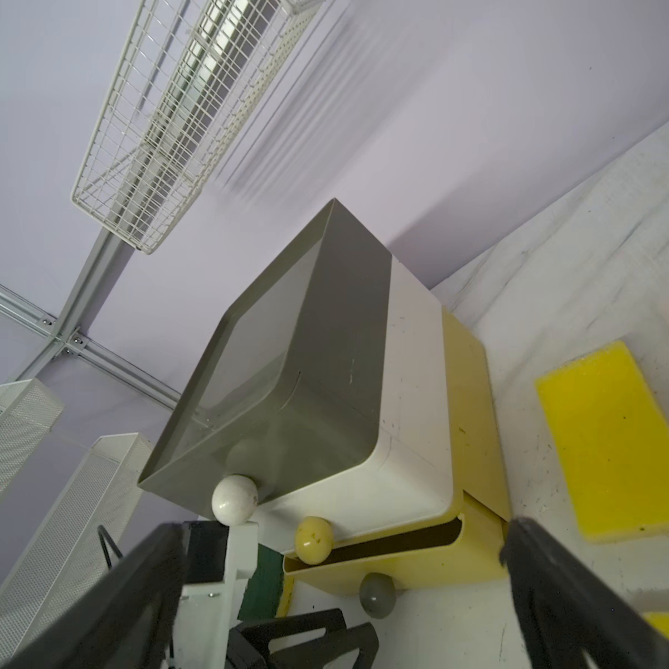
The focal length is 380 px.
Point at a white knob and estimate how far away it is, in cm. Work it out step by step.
Position in the image: (233, 493)
Opposite edges: (212, 500), (257, 500)
Apparent size = 257 − 212 = 45 px
True size ≈ 2.7 cm
Distance = focal length × true size / apparent size = 380 × 2.7 / 45 = 22.8 cm
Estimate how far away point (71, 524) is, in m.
0.61
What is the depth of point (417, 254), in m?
0.54
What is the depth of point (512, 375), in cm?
35.5
